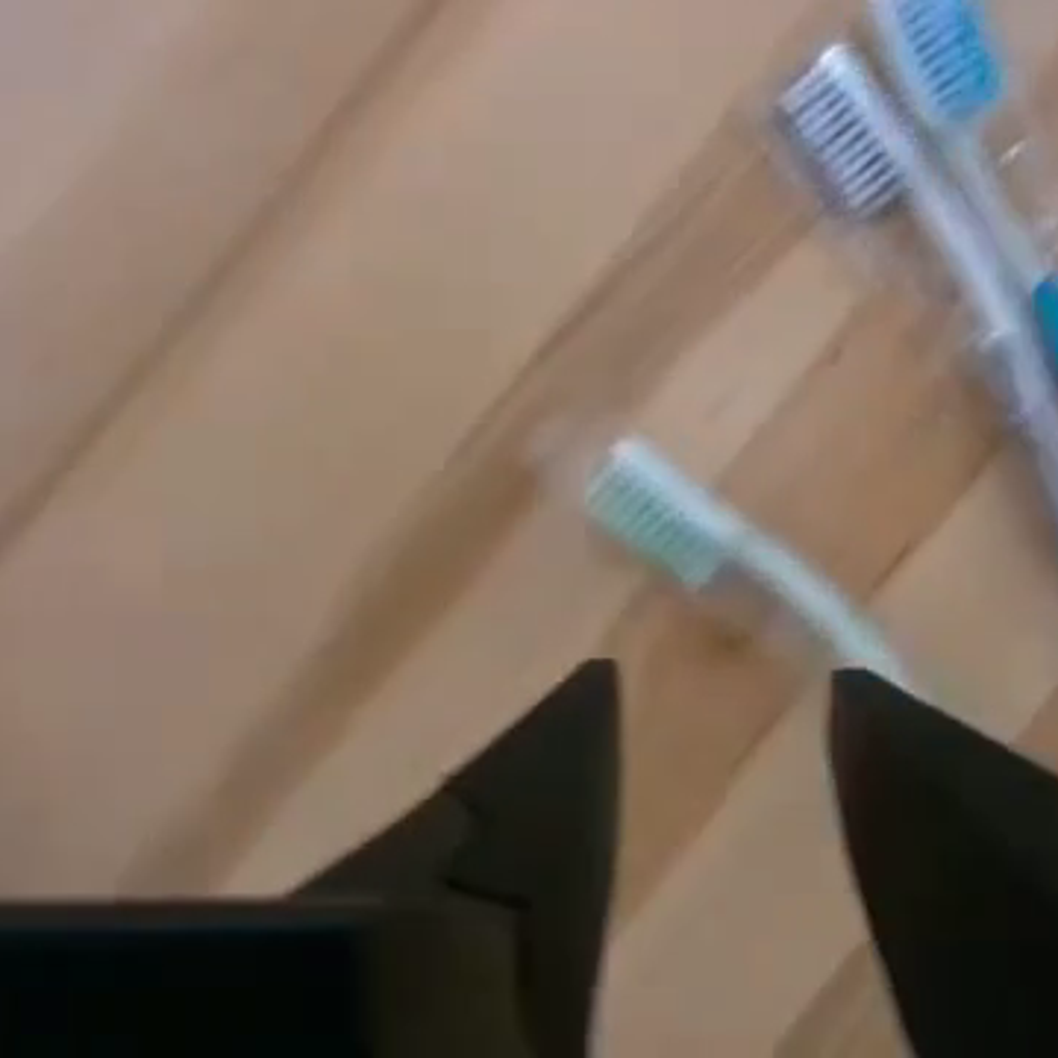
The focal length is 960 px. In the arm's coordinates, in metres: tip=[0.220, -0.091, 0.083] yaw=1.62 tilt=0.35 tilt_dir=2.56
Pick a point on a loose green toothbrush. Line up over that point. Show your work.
Loose green toothbrush: at (677, 536)
Spot straight below the gripper: (586, 591)
Offset right in the image ≈ 0.022 m
Offset up in the image ≈ 0.013 m
Image right, in the arm's axes = (cos(yaw), sin(yaw)) = (cos(1.62), sin(1.62)) = (-0.049, 0.999)
Image up, in the arm's axes = (-sin(yaw), cos(yaw)) = (-0.999, -0.049)
Move = offset right · image right + offset up · image up = 0.022 · (-0.049, 0.999) + 0.013 · (-0.999, -0.049) = (-0.014, 0.021) m
New position = tip + move = (0.220, -0.091) + (-0.014, 0.021) = (0.206, -0.070) m
Length of the move = √((-0.014)² + 0.021²) = 0.025 m
Lined up already (within 0.02 m)? 0.025 ≥ 0.02, so no
